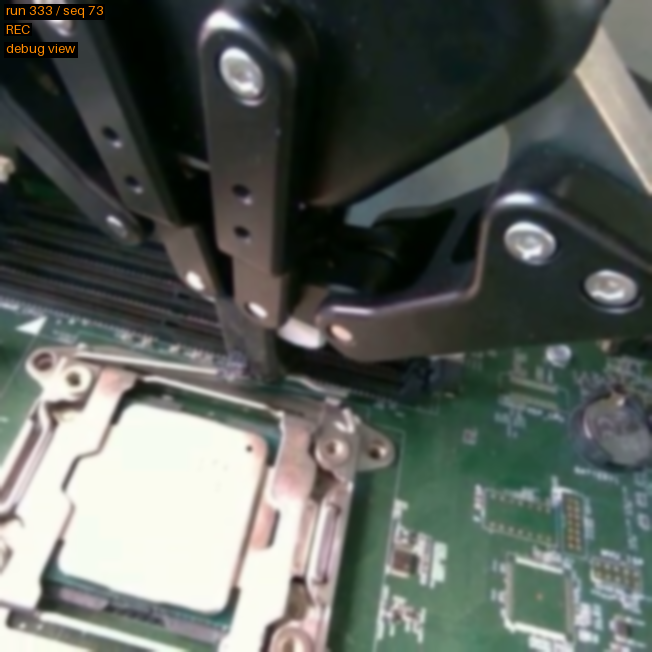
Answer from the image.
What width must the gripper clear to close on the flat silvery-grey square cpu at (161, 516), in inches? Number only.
1.7
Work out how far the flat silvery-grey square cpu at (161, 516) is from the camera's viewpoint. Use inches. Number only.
5.1
